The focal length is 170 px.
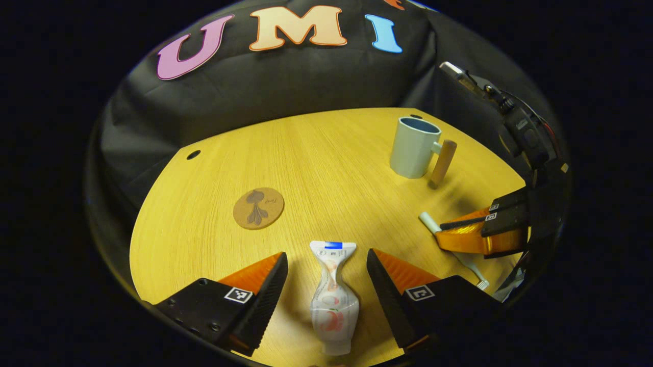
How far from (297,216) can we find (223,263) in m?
0.130

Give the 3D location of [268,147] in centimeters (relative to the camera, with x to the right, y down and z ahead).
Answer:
(-14.8, -11.3, 38.5)

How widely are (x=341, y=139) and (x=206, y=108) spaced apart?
488 millimetres

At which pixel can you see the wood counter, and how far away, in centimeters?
(327,168), 30.1 centimeters

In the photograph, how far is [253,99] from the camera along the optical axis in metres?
0.449

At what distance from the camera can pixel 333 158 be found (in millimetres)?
322

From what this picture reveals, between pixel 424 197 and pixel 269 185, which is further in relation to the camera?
pixel 269 185

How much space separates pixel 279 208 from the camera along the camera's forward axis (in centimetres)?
23.0

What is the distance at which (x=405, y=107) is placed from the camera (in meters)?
0.648

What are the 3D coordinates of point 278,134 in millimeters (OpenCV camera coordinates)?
(-139, -168, 436)

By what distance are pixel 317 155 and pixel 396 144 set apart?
16.3 cm

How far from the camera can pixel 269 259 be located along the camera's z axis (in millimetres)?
126

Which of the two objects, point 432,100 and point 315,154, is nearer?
point 315,154

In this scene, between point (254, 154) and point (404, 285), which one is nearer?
point (404, 285)

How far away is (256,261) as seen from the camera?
0.166 m

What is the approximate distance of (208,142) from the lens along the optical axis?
1.482 feet

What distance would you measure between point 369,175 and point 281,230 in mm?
175

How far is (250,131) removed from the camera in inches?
19.00
